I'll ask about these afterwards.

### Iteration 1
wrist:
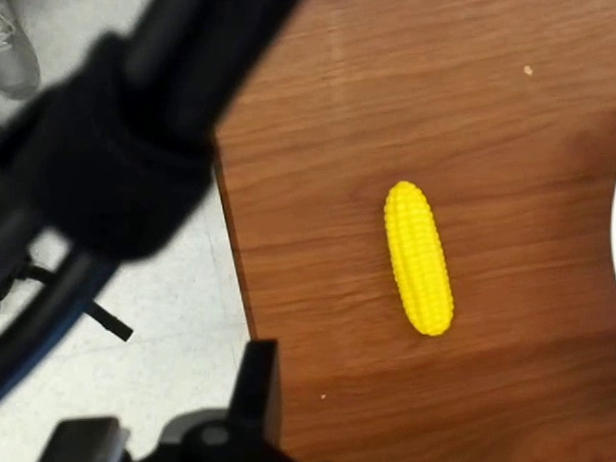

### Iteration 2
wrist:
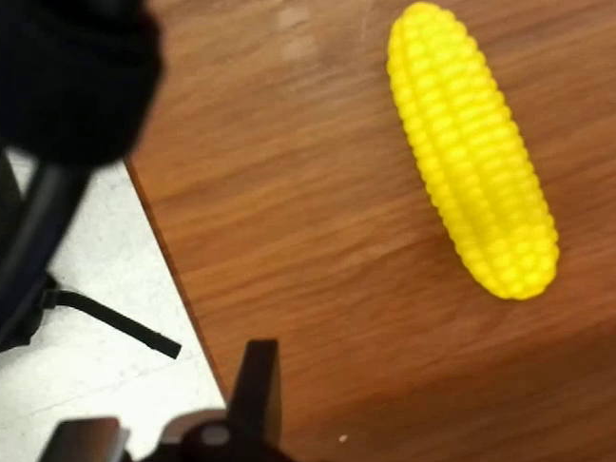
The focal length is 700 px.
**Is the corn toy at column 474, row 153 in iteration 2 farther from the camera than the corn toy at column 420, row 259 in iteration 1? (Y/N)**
N.

